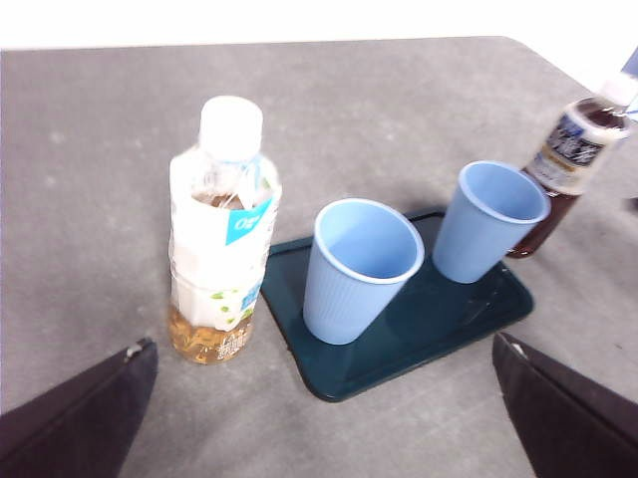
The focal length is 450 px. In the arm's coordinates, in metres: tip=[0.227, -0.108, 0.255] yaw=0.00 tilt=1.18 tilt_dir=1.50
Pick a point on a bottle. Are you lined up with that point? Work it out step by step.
Bottle: at (224, 183)
Spot straight below the gripper: below the picture
Gap right in the picture ≈ -0.048 m
Gap up in the picture ≈ 0.131 m
Picture right, in the arm's axes = (cos(yaw), sin(yaw)) = (cos(0.00), sin(0.00)) = (1.000, 0.000)
Picture up, in the arm's axes = (-sin(yaw), cos(yaw)) = (0.000, 1.000)
Move = gap right × picture right + gap up × picture up = -0.048 × (1.000, 0.000) + 0.131 × (0.000, 1.000) = (-0.048, 0.131) m
Target = tip + move = (0.227, -0.108) + (-0.048, 0.131) = (0.179, 0.023) m
Distance to move = √((-0.048)² + 0.131²) = 0.140 m
Lined up (within 0.02 m)? 0.140 ≥ 0.02, so no
